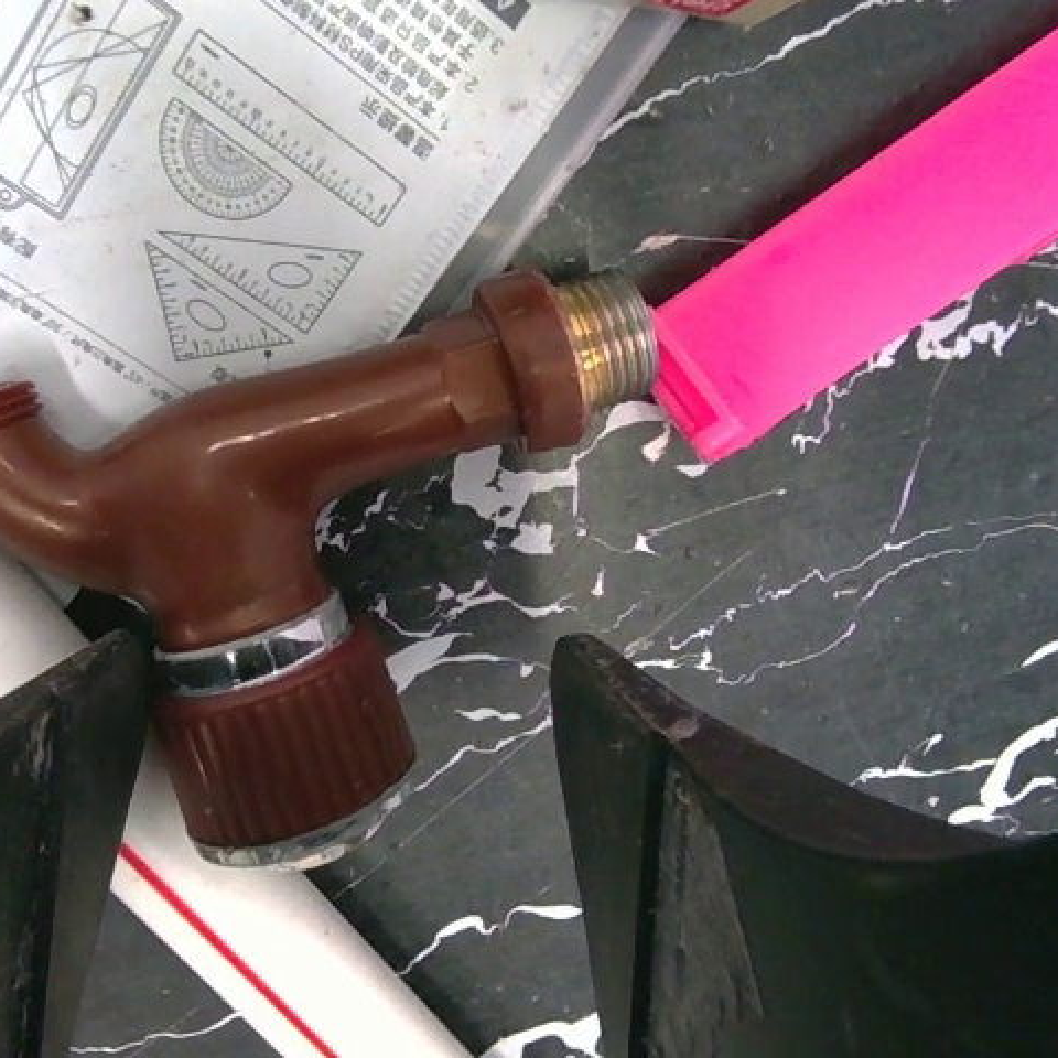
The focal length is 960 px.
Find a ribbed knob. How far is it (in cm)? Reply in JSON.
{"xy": [287, 748], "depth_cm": 13.4}
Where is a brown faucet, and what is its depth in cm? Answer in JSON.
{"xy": [170, 516], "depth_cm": 13.5}
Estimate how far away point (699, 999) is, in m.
0.079
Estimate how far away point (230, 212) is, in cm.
14.1
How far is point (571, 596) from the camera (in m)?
0.173
